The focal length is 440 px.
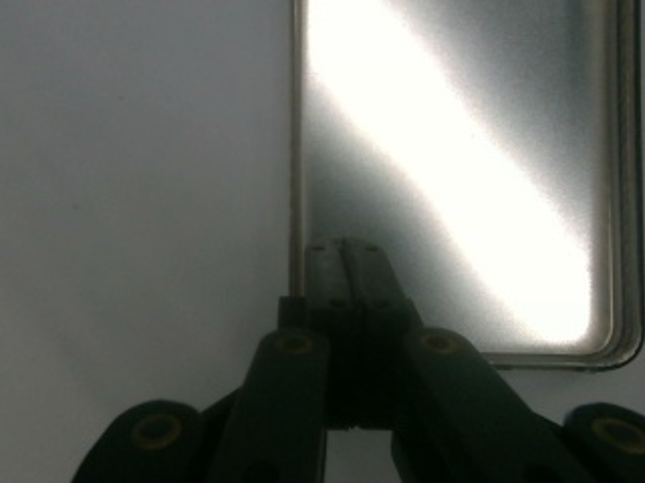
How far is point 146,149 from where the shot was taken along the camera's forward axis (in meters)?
0.121

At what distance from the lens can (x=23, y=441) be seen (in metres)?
0.122

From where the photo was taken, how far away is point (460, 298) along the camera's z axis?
0.375 ft

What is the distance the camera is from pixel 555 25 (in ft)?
0.372

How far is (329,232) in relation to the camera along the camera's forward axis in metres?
0.117

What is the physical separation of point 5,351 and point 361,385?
11.2cm

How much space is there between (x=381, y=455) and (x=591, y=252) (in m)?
0.073

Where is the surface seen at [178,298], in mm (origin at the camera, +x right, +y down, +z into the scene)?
(-40, 16, 120)

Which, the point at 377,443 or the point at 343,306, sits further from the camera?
the point at 377,443

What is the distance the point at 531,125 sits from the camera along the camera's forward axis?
11.3cm

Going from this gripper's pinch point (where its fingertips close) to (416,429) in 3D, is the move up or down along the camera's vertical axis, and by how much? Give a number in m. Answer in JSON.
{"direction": "down", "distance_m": 0.019}

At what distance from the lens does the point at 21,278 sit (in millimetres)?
123

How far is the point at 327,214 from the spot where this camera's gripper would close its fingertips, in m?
0.014

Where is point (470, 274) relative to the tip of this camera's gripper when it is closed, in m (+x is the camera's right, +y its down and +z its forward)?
(0.035, 0.002, 0.001)

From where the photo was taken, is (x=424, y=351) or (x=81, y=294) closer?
(x=424, y=351)

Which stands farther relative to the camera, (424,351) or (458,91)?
(458,91)

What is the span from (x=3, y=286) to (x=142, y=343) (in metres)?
0.046

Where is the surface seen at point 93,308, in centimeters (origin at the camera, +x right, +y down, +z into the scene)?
(-6.5, 1.9, 12.1)

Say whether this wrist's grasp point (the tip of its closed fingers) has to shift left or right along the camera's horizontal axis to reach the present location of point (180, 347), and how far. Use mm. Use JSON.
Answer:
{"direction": "left", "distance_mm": 42}

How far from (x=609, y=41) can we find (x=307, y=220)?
0.087m

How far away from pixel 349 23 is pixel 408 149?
3.8 centimetres

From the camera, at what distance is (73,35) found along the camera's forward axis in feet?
0.403

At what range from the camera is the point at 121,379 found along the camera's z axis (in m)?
0.120

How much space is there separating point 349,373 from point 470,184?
2.57 inches

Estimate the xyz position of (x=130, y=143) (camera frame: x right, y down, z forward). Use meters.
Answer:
(-0.055, -0.028, 0.121)
